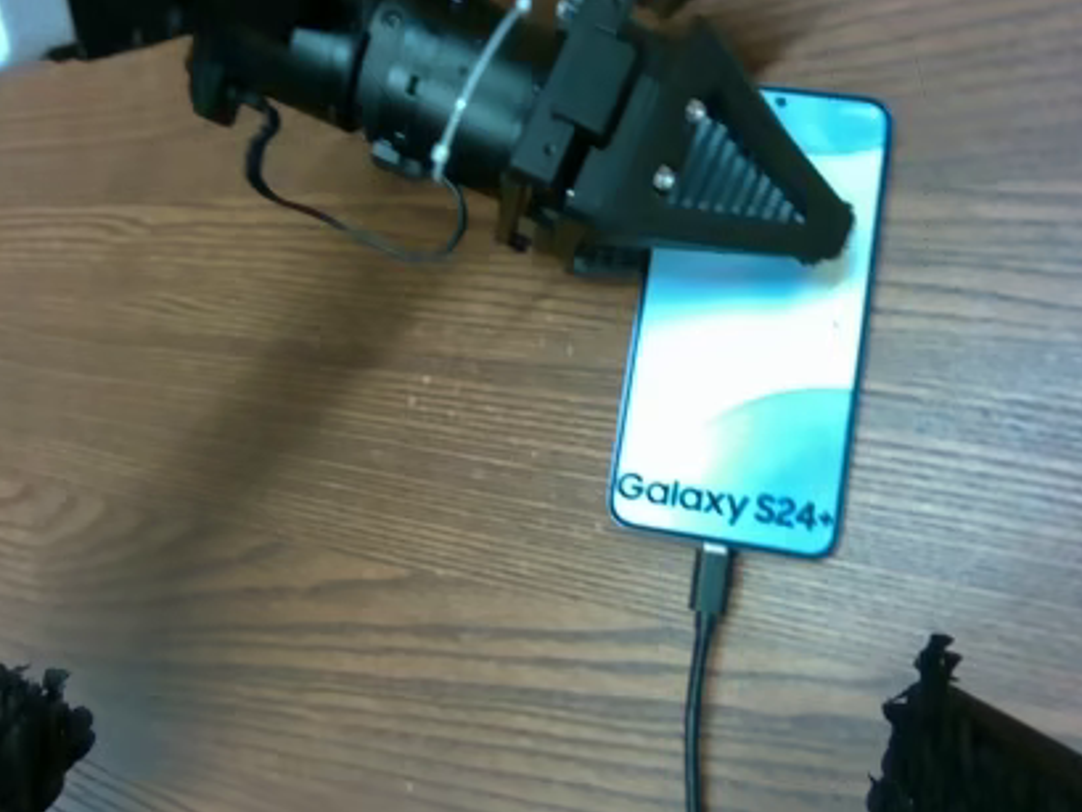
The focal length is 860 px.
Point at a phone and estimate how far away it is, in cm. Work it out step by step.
Position in the image: (749, 321)
Opposite edges: (644, 300), (864, 331)
Size in the image = sqrt((864 - 644)**2 + (331 - 300)**2) = 222 px
Actual size ~ 7.6 cm
Distance = focal length * actual size / size in the image = 860 * 7.6 / 222 = 29.4 cm
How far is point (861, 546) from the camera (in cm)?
28.0
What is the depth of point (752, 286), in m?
0.304
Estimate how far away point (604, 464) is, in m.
0.325
